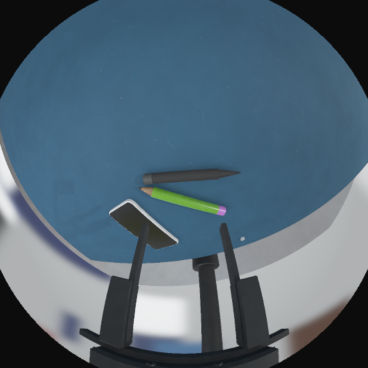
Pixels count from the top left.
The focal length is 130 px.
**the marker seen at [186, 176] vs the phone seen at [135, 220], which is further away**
The phone.

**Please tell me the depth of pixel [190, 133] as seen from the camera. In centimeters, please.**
Roughly 15.0 centimeters.

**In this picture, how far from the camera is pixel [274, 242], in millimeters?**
Roughly 1951 millimeters.

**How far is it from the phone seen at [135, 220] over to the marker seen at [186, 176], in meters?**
Roughly 0.141 meters.

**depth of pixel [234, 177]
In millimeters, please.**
Roughly 184 millimeters.

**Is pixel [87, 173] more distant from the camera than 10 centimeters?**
Yes.

